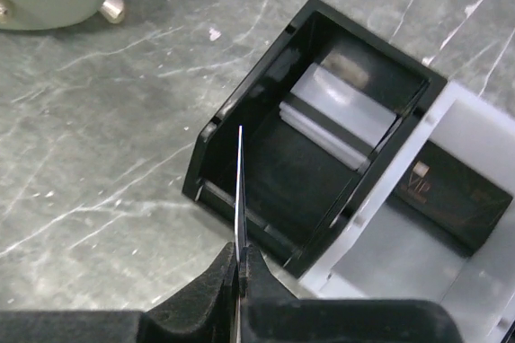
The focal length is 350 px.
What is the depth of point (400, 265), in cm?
30.8
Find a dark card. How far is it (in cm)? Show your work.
Position in the image: (447, 197)
Edge pixels: (434, 224), (471, 169)
Span in pixels = √((471 - 434)² + (224 - 169)²) = 66 px
Real span ≈ 5.8 cm
Depth = focal length · real span / span in pixels = 350 · 5.8 / 66 = 30.8 cm
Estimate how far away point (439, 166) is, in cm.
30.4
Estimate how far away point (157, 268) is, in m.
0.32
